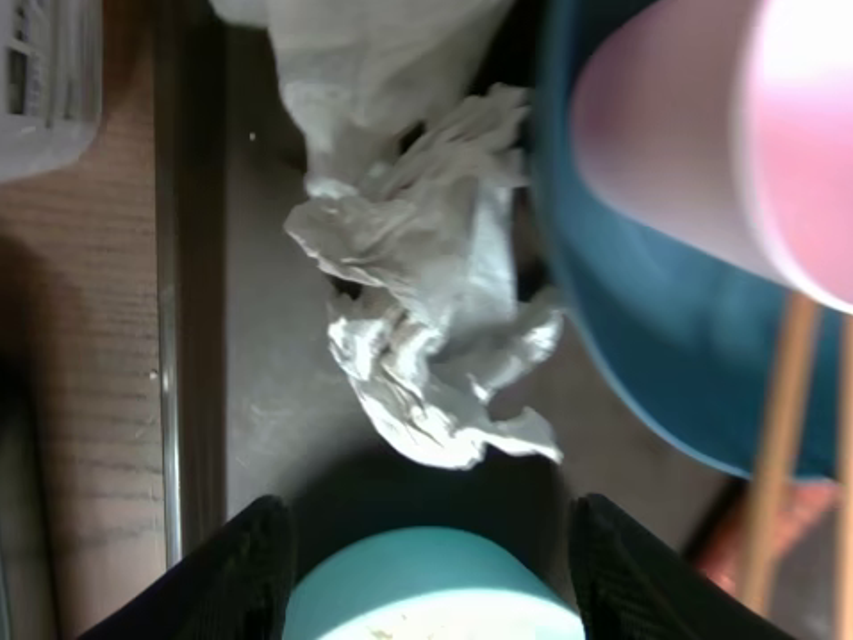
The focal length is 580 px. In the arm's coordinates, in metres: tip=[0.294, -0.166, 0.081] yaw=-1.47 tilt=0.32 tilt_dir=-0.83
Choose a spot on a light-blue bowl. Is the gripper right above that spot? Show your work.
Light-blue bowl: at (677, 316)
Going straight down, the gripper lands at: (365, 395)
Gap right in the image ≈ 0.109 m
Gap up in the image ≈ 0.008 m
Image right, in the arm's axes = (cos(yaw), sin(yaw)) = (cos(-1.47), sin(-1.47)) = (0.101, -0.995)
Image up, in the arm's axes = (-sin(yaw), cos(yaw)) = (0.995, 0.101)
Move = gap right × image right + gap up × image up = 0.109 × (0.101, -0.995) + 0.008 × (0.995, 0.101) = (0.019, -0.108) m
New position = tip + move = (0.294, -0.166) + (0.019, -0.108) = (0.313, -0.274) m
Length of the move = √(0.019² + (-0.108)²) = 0.110 m
Lined up (within 0.02 m)? 0.110 ≥ 0.02, so no
